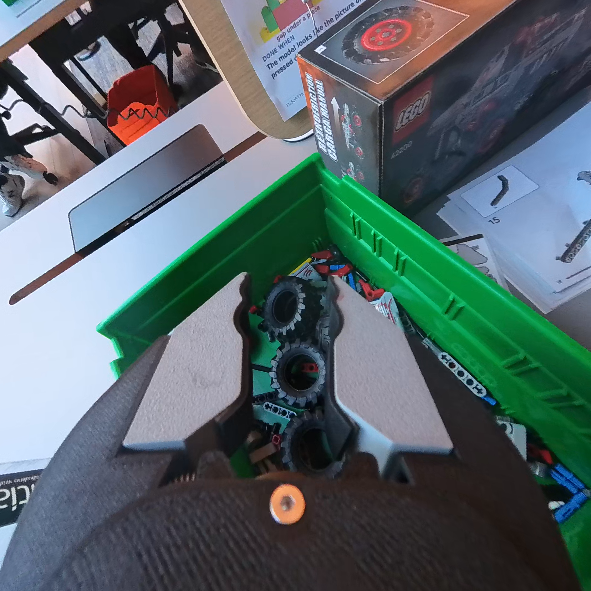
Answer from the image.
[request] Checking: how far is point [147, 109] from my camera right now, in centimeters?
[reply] Depth: 145.1 cm.
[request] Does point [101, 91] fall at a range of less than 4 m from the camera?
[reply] yes
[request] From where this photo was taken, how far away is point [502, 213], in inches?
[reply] Roughly 10.6 in.
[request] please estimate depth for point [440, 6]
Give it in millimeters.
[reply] I'd estimate 187 mm.
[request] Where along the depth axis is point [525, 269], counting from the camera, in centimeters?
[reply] 24.5 cm, roughly.
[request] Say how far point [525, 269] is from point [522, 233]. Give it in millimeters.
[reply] Looks like 35 mm.
